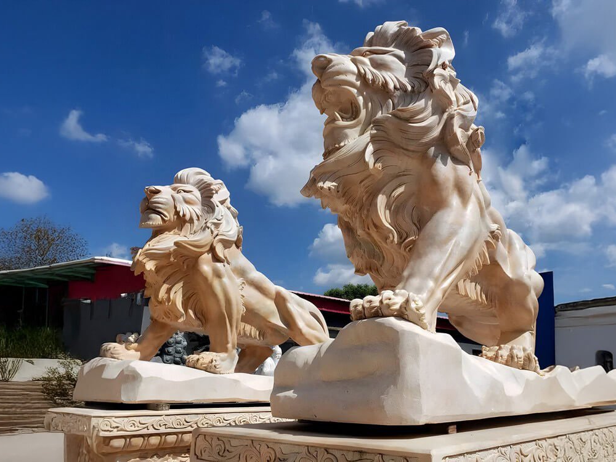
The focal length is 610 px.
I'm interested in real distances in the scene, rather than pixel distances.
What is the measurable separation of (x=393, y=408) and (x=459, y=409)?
171 millimetres

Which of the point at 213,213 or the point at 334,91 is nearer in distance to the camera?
the point at 334,91

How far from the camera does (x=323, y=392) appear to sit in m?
1.22

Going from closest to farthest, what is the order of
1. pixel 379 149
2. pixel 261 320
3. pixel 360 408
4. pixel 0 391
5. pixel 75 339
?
1. pixel 360 408
2. pixel 379 149
3. pixel 261 320
4. pixel 0 391
5. pixel 75 339

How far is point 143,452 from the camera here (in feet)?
7.75

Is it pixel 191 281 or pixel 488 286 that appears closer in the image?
pixel 488 286

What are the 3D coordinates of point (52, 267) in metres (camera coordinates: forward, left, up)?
(12.49, 5.16, -0.74)

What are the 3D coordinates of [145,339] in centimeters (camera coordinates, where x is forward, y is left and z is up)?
(284, 75, -50)

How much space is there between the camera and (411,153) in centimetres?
158

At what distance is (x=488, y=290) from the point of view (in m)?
2.07

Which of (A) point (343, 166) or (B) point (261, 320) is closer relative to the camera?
(A) point (343, 166)

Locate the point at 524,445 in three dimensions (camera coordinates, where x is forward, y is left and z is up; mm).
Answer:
(1244, -449, -443)

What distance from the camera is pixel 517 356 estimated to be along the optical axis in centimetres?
161

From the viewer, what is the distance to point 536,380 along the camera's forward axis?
1511 millimetres

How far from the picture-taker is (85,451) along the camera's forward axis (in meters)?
2.35

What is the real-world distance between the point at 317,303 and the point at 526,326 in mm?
8030

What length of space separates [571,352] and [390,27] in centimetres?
1141

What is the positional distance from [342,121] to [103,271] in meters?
11.4

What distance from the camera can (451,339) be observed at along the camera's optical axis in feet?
3.94

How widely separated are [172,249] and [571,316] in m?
10.7

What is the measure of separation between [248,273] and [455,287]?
1.36 m

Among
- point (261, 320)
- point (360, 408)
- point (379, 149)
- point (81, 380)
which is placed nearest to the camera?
point (360, 408)

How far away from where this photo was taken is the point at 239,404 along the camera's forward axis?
2.60m
